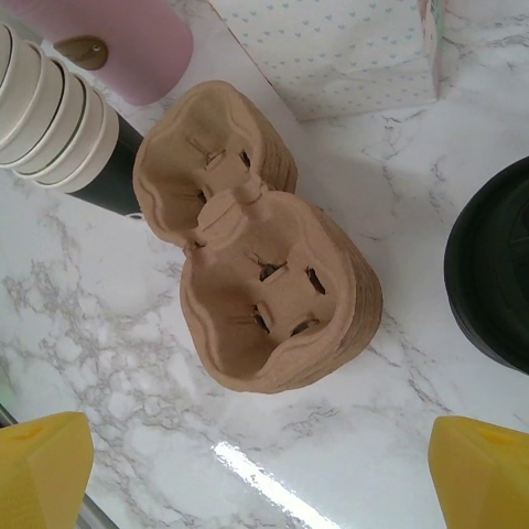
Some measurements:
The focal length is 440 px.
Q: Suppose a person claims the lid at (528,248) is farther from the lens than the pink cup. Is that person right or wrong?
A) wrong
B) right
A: A) wrong
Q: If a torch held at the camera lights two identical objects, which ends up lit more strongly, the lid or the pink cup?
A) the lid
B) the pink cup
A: A) the lid
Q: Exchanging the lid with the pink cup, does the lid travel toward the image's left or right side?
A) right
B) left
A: B) left
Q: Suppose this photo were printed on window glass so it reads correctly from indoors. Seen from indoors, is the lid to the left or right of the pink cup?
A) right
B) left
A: A) right
